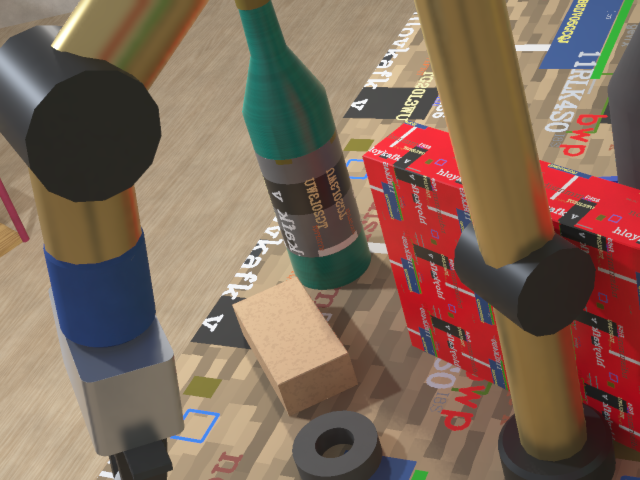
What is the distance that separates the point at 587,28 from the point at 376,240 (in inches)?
16.67

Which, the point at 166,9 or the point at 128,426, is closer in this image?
the point at 166,9

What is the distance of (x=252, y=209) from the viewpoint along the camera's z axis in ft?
7.89

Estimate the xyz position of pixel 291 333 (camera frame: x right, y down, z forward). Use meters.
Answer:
(-0.025, 0.081, 1.029)

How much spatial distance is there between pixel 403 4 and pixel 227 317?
77.73 inches

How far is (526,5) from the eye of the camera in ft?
4.85

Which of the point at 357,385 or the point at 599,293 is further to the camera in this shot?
the point at 357,385

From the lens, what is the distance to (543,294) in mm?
746

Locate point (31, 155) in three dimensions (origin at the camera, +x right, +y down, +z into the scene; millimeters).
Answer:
(-125, -36, 516)

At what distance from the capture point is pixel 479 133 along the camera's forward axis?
2.249ft

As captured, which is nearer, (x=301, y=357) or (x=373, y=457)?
(x=373, y=457)

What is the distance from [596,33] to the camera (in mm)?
1382

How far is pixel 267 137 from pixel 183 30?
0.48 m

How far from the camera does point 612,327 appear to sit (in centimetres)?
82.0

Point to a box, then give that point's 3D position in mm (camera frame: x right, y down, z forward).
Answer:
[295, 345], at (-21, 90, 1015)

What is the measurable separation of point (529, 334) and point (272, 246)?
18.28 inches

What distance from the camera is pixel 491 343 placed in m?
0.94

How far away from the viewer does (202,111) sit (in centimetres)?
278.0
